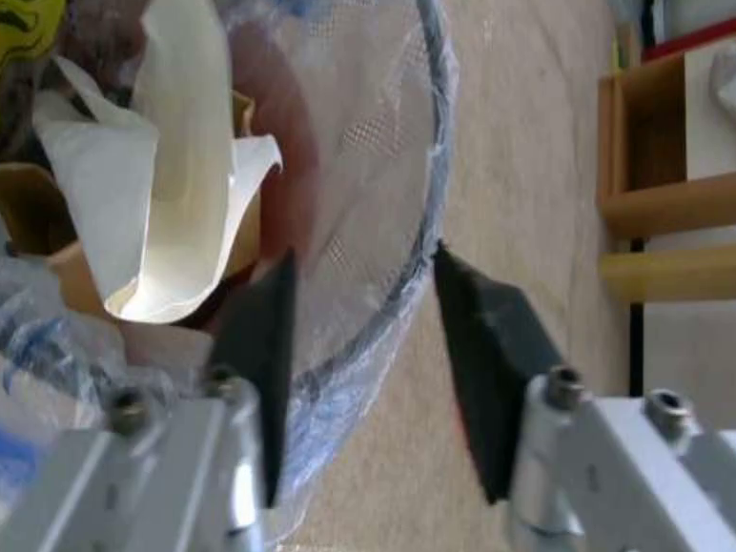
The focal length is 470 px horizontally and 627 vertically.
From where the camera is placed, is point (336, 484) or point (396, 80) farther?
point (336, 484)

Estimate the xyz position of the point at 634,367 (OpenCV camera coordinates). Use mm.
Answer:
(1055, 274, 1916)

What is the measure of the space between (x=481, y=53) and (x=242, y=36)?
3.061ft

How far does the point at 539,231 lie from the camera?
4.389 feet

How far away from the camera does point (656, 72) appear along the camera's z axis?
1737mm

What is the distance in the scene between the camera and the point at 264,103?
331mm

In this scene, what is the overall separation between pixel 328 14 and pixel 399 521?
70.1 cm

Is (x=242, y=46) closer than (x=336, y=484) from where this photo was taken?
Yes

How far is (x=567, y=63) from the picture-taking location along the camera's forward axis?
5.154 feet

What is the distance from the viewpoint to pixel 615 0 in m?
1.949

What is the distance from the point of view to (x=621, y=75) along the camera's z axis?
70.98 inches

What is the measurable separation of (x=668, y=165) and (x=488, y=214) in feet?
3.353

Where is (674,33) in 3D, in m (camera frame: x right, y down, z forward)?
(1.309, -0.779, 2.098)

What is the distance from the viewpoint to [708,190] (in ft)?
5.153

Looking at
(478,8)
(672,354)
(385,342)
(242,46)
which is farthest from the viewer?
(672,354)

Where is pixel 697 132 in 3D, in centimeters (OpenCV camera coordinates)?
(108.1, -35.3, 161.2)

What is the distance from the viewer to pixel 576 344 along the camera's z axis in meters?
1.510

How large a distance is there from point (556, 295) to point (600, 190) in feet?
1.732

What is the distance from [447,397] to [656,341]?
4.408 feet

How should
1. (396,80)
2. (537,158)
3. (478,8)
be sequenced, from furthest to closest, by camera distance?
1. (537,158)
2. (478,8)
3. (396,80)

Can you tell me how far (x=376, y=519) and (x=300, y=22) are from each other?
64.0 cm

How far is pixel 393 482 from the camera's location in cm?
80.9

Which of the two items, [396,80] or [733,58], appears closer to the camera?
[396,80]
